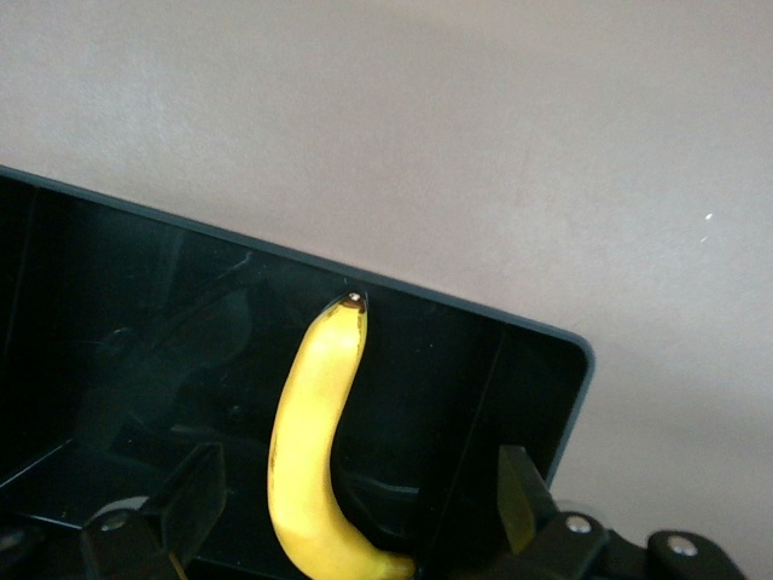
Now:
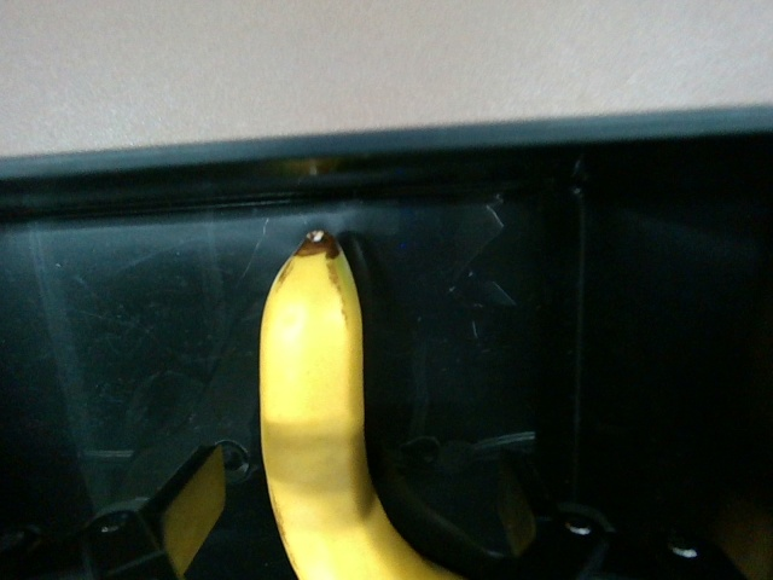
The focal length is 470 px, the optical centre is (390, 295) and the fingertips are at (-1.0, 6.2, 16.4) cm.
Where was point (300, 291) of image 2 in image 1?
[338, 326]
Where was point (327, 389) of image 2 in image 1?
[334, 388]
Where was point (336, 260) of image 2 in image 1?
[362, 315]
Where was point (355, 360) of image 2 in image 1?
[353, 376]
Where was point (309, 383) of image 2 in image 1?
[325, 381]
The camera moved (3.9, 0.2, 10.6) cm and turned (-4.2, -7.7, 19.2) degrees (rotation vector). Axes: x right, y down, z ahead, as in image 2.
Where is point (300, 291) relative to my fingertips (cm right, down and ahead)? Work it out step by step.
Same point in image 1: (338, 326)
Lens distortion: small
Corrected for the turn = (338, 326) rotated by (4.2, 7.7, -19.2) degrees = (408, 297)
Disparity in x = 408 - 300 = 108 px
Pixels from centre = 408 - 390 = 18 px
Depth = (focal length * move right - pixels from centre * move ahead) / disparity = (470 * 3.9 - 18 * 10.6) / 108 = (1833 - 190.8) / 108 = 1642.2 / 108 = 15.2 cm
Right of the camera = (x - centre x) * depth / focal length = (300 - 390) * 15.2 / 470 = -2.9 cm
Down from the camera = (y - centre y) * depth / focal length = (291 - 295) * 15.2 / 470 = -0.1 cm
From the fingertips = (right, down, depth) - fingertips = (-2.9, -0.1, 15.2) - (-1.0, 6.2, 16.4) = (-1.9, -6.3, -1.2) cm
Would the fingertips close on that exact spot? no
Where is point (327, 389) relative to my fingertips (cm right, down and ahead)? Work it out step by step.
Same point in image 1: (334, 388)
Lens distortion: small
Corrected for the turn = (334, 388) rotated by (4.2, 7.7, -19.2) degrees = (424, 356)
Disparity in x = 424 - 327 = 97 px
Pixels from centre = 424 - 390 = 34 px
Depth = (focal length * move right - pixels from centre * move ahead) / disparity = (470 * 3.9 - 34 * 10.6) / 97 = (1833 - 360.4) / 97 = 1472.6 / 97 = 15.2 cm
Right of the camera = (x - centre x) * depth / focal length = (327 - 390) * 15.2 / 470 = -2.0 cm
Down from the camera = (y - centre y) * depth / focal length = (389 - 295) * 15.2 / 470 = 3.0 cm
From the fingertips = (right, down, depth) - fingertips = (-2.0, 3.0, 15.2) - (-1.0, 6.2, 16.4) = (-1.0, -3.2, -1.2) cm
Would the fingertips close on that exact spot? no
